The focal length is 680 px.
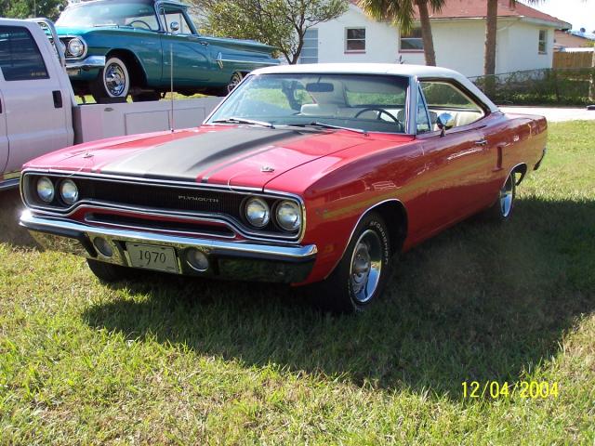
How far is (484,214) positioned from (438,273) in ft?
4.72

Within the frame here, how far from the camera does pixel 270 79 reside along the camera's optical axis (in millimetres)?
5070

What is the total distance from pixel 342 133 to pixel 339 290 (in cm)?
115

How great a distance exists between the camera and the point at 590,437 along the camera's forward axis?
106 inches

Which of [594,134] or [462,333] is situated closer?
[462,333]

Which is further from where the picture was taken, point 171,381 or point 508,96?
point 508,96

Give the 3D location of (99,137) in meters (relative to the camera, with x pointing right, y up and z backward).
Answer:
(-1.91, 0.83, -6.57)

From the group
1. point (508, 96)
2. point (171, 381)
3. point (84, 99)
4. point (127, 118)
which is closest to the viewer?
point (171, 381)

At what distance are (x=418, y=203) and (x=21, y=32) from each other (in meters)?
4.10

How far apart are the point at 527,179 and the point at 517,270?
3571 mm

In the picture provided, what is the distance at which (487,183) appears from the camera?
5.32 metres

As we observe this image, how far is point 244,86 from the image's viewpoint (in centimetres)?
512

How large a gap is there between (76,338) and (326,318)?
133cm

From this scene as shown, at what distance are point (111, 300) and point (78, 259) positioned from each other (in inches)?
37.7

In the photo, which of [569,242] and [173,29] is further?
[173,29]

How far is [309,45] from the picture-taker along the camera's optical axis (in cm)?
2872

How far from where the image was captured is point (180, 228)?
3.49 meters

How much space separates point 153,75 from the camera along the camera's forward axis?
855cm

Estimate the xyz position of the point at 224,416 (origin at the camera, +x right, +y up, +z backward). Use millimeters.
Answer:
(-305, -811, -2844)

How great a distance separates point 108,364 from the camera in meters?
3.26

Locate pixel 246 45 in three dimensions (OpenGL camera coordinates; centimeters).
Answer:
(-79, 277, -1059)

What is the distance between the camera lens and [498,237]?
560 centimetres

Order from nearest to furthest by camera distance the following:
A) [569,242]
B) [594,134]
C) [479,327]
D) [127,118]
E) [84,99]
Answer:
[479,327], [569,242], [127,118], [84,99], [594,134]
